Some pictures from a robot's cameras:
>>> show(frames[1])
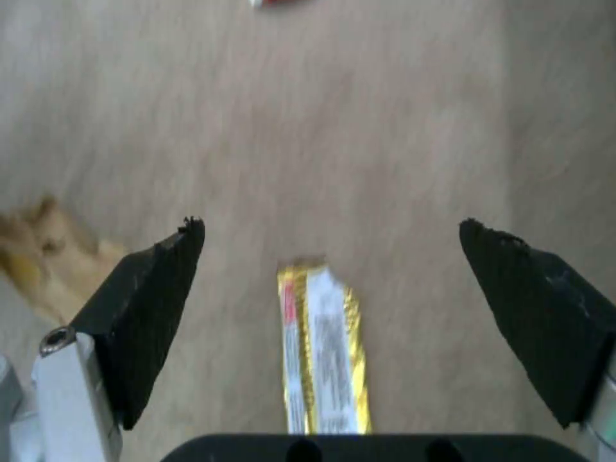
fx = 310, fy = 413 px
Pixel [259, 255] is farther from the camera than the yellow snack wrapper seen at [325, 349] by 5.6 cm.
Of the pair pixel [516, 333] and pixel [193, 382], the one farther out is pixel [193, 382].
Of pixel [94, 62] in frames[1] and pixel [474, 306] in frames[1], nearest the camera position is pixel [474, 306] in frames[1].
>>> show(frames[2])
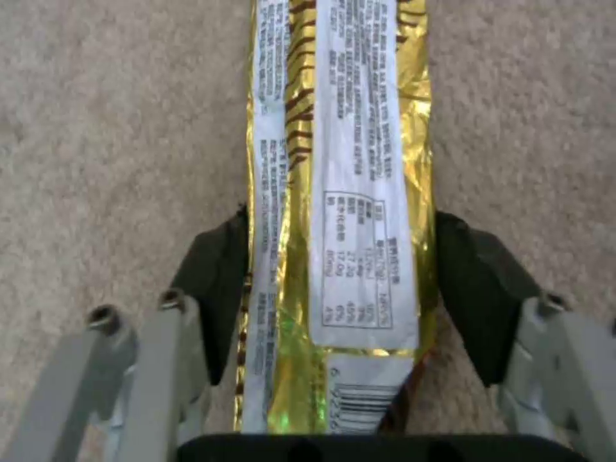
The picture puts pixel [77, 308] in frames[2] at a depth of 11.1 cm.
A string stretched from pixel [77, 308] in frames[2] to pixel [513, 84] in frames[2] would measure 17.0 cm.
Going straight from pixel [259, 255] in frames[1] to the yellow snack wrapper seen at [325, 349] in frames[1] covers 10.1 cm.
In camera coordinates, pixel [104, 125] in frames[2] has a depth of 11.8 cm.
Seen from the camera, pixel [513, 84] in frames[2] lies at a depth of 11.5 cm.
